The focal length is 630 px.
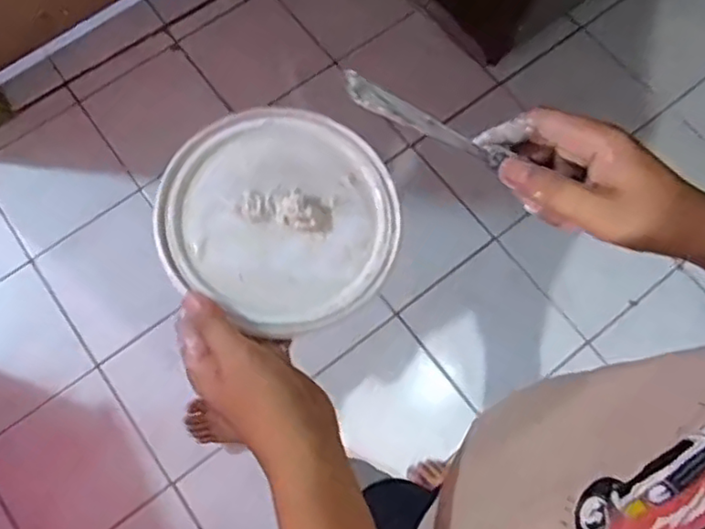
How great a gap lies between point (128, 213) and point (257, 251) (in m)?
1.152

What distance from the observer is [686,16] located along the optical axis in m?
1.791

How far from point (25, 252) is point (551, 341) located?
1243 millimetres

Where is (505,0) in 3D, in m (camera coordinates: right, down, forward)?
(0.452, -0.801, 1.912)

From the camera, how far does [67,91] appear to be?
154.9 centimetres

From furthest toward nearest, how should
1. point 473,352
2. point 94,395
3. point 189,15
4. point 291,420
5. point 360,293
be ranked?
1. point 189,15
2. point 473,352
3. point 94,395
4. point 360,293
5. point 291,420

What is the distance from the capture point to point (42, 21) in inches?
59.53

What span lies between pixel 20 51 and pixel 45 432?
964 mm

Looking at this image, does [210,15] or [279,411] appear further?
[210,15]

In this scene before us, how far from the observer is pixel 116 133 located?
60.63 inches

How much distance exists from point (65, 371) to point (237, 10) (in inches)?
40.59

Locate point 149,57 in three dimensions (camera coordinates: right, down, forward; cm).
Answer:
(-54.9, -55.7, 159.6)

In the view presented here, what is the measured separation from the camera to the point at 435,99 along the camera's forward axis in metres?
1.704

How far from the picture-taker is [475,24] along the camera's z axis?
2003 millimetres

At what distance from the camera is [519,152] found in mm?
436

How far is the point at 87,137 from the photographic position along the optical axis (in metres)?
1.526

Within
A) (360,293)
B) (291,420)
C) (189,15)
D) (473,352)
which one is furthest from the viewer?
(189,15)

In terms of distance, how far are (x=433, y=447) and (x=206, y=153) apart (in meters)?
1.075

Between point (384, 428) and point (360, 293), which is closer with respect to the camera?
point (360, 293)

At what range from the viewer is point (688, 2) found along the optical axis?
5.905 feet

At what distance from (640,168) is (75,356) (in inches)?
49.66

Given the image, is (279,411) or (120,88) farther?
(120,88)

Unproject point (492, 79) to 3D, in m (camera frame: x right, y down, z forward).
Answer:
(0.359, -0.490, 1.672)
